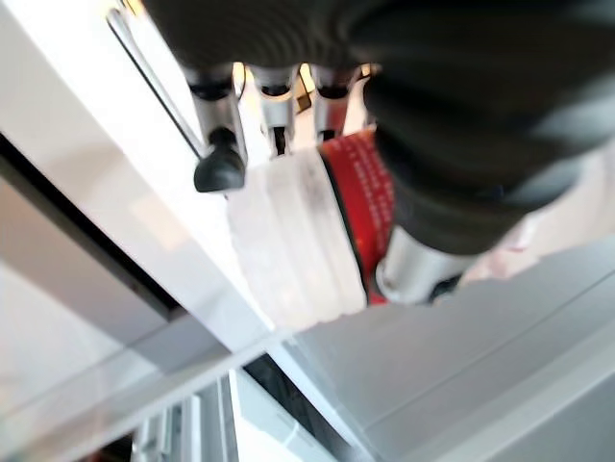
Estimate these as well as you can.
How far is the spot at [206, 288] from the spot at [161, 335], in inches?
Looks like 2.7in.
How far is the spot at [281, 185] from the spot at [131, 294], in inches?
Looks like 7.1in.
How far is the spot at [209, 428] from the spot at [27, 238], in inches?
Looks like 10.1in.
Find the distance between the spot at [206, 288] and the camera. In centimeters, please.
That's 22.4cm.
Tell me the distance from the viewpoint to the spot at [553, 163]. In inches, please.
I'd estimate 2.1in.
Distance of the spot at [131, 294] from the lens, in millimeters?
About 226mm.
